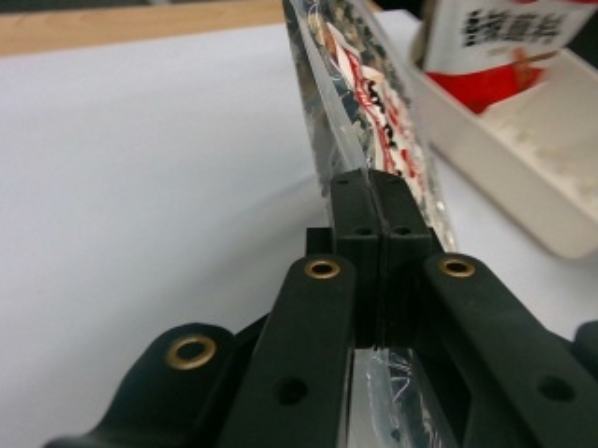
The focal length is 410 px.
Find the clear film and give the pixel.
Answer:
[354,120]

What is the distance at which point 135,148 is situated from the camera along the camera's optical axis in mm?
256

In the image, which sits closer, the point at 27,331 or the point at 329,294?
the point at 329,294

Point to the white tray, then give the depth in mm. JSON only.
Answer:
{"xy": [595, 168], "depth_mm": 364}

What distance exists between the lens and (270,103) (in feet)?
1.063

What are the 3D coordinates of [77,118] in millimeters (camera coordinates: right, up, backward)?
(-133, 64, -258)

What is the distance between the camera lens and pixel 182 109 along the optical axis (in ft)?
0.950

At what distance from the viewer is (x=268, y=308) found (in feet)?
0.710

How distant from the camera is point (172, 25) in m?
0.358

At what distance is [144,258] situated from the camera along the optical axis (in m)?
0.215

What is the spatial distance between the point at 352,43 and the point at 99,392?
170 millimetres

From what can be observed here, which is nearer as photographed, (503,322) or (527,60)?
(503,322)

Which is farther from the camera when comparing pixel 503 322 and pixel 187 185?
pixel 187 185

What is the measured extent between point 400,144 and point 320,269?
0.082 meters

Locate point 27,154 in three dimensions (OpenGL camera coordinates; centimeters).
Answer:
(-14.6, 3.8, -23.3)

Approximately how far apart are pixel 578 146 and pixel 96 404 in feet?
1.411

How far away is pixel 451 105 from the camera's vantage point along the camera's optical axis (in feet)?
1.026

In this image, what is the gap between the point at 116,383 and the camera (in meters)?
0.177

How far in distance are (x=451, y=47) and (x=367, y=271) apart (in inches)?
11.00
